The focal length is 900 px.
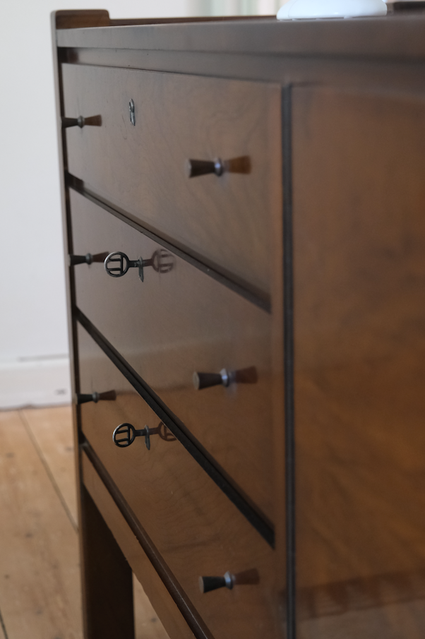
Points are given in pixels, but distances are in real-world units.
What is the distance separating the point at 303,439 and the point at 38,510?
146 cm

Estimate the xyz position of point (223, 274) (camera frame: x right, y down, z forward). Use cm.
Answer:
(1, -4, 73)

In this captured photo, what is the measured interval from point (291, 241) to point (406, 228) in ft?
0.45

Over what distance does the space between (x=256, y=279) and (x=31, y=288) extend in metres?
2.00

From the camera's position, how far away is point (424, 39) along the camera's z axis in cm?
42

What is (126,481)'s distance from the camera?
1115 mm

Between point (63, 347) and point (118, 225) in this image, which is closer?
point (118, 225)

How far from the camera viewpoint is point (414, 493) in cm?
49

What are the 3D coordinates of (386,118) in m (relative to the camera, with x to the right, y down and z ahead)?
(0.09, -0.10, 0.47)

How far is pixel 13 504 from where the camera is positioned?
1989 mm

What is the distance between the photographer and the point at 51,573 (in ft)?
5.56

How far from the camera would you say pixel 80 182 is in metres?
1.27

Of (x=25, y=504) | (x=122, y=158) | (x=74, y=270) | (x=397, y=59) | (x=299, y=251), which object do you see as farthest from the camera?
(x=25, y=504)

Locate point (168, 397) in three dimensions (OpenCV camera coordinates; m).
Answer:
(-0.04, 0.08, 0.91)

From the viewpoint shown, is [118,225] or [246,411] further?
[118,225]

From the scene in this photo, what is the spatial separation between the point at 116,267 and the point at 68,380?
1628 millimetres

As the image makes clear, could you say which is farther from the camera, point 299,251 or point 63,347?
point 63,347

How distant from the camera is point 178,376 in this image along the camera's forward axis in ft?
2.86

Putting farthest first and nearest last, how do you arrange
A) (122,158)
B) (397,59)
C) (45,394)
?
(45,394) > (122,158) > (397,59)

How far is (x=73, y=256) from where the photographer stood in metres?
1.18

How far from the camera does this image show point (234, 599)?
0.77 m

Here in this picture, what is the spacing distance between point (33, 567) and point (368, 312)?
4.50 ft
